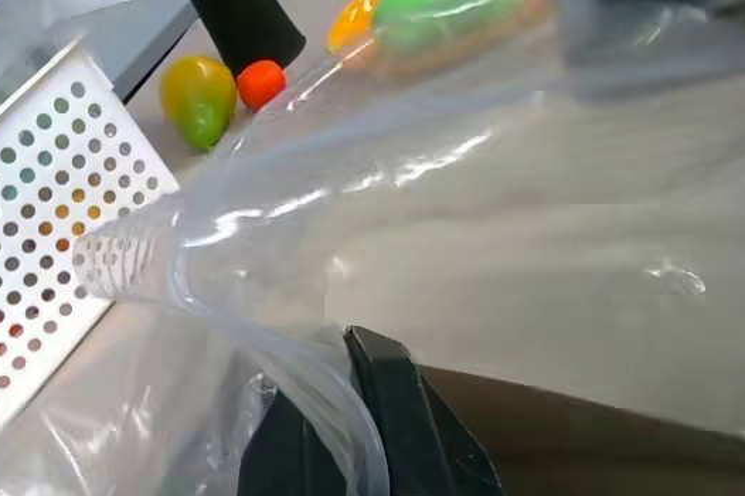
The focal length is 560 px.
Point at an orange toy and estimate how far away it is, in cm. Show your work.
Location: (261, 82)
Endpoints: (241, 97), (280, 66)
Size in the image = √((280 - 241)² + (97 - 66)²) = 50 px
Physical size ≈ 4.1 cm
Depth = focal length × physical size / size in the image = 560 × 4.1 / 50 = 45.9 cm
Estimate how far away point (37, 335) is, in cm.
36.8
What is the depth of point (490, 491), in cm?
6.1
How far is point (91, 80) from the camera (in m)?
0.357
